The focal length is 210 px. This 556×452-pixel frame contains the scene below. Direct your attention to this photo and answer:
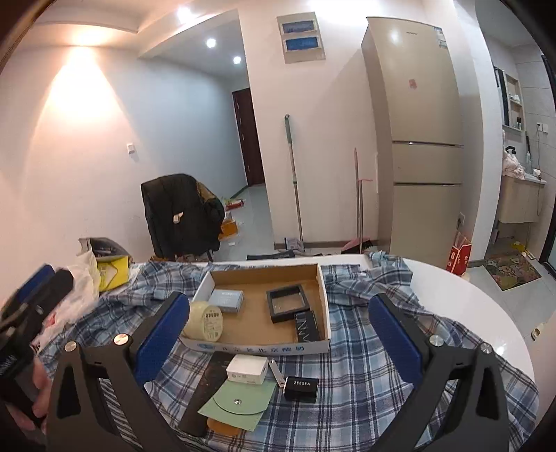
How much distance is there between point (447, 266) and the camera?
1220 millimetres

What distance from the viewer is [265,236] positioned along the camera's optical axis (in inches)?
92.08

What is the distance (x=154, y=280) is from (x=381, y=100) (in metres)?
1.459

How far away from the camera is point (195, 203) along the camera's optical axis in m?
1.501

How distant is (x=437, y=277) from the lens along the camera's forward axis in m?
0.366

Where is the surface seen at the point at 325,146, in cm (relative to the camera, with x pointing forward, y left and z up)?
(154.3, -37.6, 66.8)

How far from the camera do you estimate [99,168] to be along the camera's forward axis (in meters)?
1.313

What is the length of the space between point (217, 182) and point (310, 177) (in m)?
2.165

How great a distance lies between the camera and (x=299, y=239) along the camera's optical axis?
1.911 m

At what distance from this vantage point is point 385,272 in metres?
0.379

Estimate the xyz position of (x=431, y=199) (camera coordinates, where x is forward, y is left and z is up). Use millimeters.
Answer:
(1067, -961, 205)

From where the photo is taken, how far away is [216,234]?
1704mm

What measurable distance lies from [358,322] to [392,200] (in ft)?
3.563

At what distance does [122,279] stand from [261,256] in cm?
151.9

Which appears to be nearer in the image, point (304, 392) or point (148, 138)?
point (304, 392)

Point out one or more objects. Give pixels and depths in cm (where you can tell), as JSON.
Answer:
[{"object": "beige refrigerator", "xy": [420, 139], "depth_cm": 93.5}, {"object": "cardboard box", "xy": [257, 344]}, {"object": "green envelope", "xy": [240, 402], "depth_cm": 19.6}, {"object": "plaid cloth", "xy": [365, 376], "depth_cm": 22.9}, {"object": "tape roll", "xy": [205, 320], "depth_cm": 29.9}, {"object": "white box", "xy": [247, 370], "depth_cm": 24.0}]

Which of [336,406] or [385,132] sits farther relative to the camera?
[385,132]

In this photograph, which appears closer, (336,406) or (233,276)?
(336,406)
